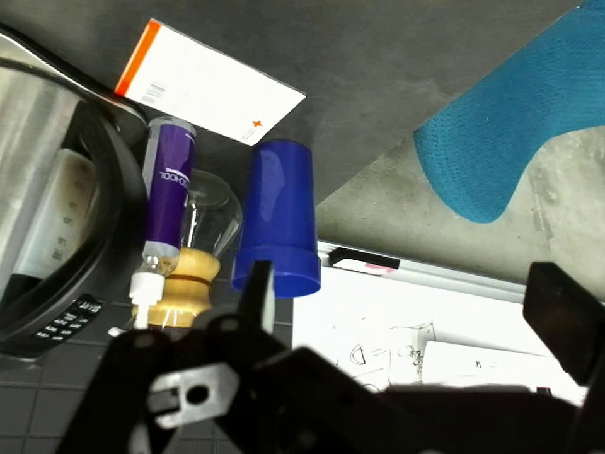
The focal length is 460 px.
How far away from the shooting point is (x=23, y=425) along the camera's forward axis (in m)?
0.487

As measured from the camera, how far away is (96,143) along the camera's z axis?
0.367 metres

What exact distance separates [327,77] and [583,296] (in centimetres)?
31.4

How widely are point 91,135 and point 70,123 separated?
2.6 centimetres

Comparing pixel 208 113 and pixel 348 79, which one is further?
pixel 208 113

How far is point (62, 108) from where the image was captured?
1.255 feet

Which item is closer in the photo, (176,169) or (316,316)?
(176,169)

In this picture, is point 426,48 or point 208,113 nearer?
point 426,48

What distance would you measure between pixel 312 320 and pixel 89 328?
0.373 metres

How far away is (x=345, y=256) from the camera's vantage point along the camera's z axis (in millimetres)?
850

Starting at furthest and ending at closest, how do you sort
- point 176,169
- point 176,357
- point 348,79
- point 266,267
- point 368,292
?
point 368,292 > point 176,169 > point 348,79 > point 266,267 > point 176,357

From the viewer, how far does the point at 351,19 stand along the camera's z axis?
342mm

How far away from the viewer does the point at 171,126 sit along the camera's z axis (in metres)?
0.444

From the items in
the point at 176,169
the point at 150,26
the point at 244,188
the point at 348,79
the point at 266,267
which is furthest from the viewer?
the point at 244,188

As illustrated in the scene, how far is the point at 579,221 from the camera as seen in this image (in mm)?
1345

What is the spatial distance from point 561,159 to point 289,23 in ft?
4.468

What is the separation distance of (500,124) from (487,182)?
0.324 ft

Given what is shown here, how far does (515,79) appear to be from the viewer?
0.805 metres

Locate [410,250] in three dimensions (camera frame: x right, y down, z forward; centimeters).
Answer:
(23.7, 5.2, 100.4)

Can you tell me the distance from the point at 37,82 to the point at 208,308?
261mm

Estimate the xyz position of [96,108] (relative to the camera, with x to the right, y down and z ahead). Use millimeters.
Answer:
(-177, -102, 403)

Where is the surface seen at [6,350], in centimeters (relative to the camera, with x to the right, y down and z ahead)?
(-20.0, 8.4, 31.9)

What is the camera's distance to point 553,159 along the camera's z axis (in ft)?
4.620
